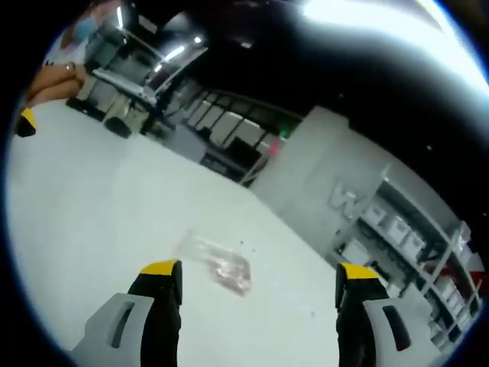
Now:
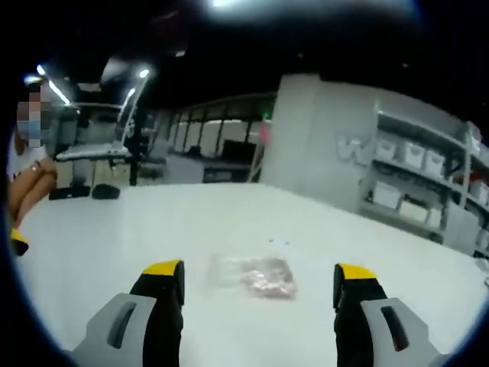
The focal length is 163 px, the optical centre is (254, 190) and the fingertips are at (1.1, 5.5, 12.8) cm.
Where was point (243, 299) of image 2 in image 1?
[204, 278]
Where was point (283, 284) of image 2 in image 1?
[241, 280]
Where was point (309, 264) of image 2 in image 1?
[267, 276]
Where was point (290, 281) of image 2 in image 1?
[247, 280]
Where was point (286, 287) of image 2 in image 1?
[242, 284]
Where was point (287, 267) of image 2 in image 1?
[249, 268]
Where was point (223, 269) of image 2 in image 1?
[195, 245]
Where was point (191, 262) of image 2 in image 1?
[170, 228]
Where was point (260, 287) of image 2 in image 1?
[222, 274]
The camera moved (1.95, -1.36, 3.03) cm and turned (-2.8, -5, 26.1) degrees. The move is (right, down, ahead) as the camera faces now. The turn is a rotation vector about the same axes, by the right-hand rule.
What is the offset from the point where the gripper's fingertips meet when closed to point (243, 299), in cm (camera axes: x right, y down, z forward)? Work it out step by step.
In image 1: (204, 278)
Lens distortion: too large to triangulate
Estimated depth: about 17.3 cm
Right of the camera: about -1.4 cm
Down from the camera: about 13.9 cm
From the fingertips = (right, down, depth) - fingertips = (-1.4, 13.9, 17.3) - (1.1, 5.5, 12.8) = (-2.5, 8.4, 4.5) cm
If I closed now, would that point be between the fingertips? no
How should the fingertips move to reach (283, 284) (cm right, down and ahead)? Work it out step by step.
In image 1: (241, 280)
Lens distortion: too large to triangulate
Estimated depth: about 19.4 cm
Right of the camera: about 4.0 cm
Down from the camera: about 12.9 cm
From the fingertips = (right, down, depth) - fingertips = (4.0, 12.9, 19.4) - (1.1, 5.5, 12.8) = (2.9, 7.4, 6.6) cm
If I closed now, would that point be between the fingertips? no
